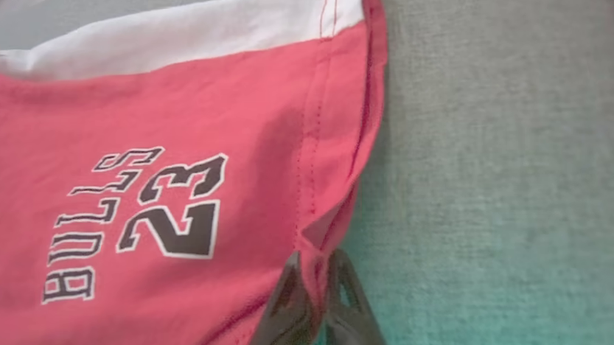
The spot at (521, 183) is how far from the camera? 10.4 cm
From where the camera is, is the spot at (340, 208) the more distant one compared to the spot at (247, 40)? Answer yes or no. no
between the spot at (598, 93) and the spot at (153, 315) which is further from camera the spot at (598, 93)
Can you tell how far the spot at (511, 18) is from the camera? 14.2 cm
Can you measure the spot at (511, 18) to the spot at (598, 93)? 4.6 cm
Distance of the spot at (415, 295) from the lens? 9.6 cm
